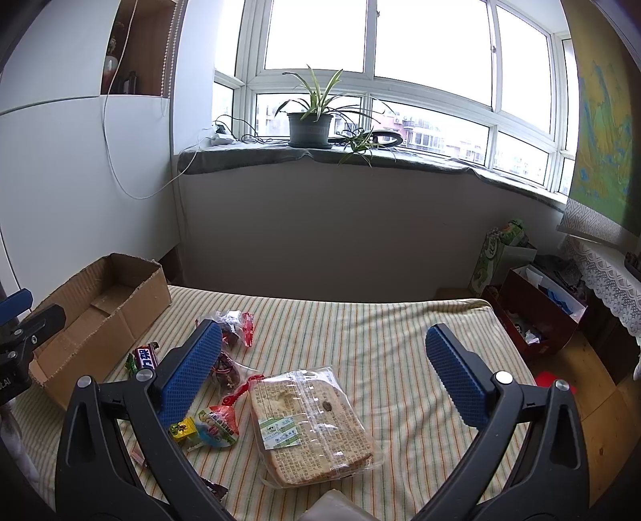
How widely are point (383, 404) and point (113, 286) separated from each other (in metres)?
0.474

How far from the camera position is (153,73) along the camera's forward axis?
50.6cm

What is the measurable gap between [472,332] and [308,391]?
26.2 cm

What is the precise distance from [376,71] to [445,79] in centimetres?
46.2

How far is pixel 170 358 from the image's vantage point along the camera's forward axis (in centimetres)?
7.2

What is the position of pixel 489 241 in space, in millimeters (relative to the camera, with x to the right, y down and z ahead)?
(597, -43, 731)

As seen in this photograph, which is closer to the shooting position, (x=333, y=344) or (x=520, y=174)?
(x=333, y=344)

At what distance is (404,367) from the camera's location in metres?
0.262

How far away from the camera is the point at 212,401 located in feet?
0.673

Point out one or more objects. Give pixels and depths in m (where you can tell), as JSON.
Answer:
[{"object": "red box", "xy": [533, 309]}, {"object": "striped bedcover", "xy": [361, 329], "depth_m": 0.321}, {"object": "empty cardboard box", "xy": [100, 309]}, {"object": "yellow candy", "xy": [182, 430], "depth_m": 0.154}, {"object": "round colourful packet", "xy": [216, 427], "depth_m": 0.166}, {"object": "potted plant", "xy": [311, 120], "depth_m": 0.675}]

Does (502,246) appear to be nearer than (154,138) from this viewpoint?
No

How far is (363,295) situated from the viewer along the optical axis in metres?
0.878

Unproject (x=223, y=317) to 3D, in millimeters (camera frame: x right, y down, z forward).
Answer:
(-124, 81, 287)

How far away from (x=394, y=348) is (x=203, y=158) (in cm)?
73.8

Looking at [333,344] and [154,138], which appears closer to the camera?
[333,344]

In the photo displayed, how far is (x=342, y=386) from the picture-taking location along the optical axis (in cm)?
24.1

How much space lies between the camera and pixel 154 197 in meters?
0.630

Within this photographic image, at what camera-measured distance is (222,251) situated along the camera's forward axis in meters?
0.814
